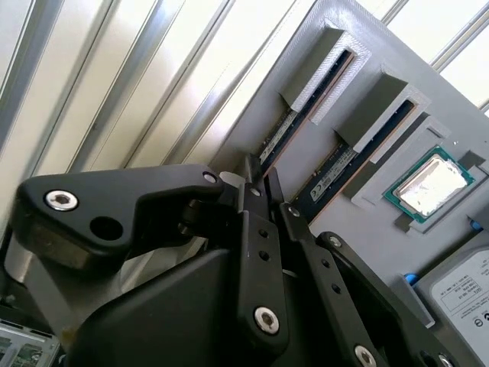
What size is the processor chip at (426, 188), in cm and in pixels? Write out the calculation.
True span ≈ 3.7 cm
Opposite edges: (403, 210), (456, 162)
Span in the image = sqrt((456 - 403)^2 + (210 - 162)^2) = 72 px
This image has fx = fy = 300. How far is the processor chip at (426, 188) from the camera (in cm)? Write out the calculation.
Distance = focal length * true span / span in the image = 300 * 3.7 / 72 = 15.4 cm
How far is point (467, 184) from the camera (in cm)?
16.7
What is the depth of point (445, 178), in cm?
16.2
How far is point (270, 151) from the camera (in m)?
0.15
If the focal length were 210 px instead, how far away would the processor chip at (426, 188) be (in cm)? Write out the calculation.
Distance = focal length * true span / span in the image = 210 * 3.7 / 72 = 10.8 cm
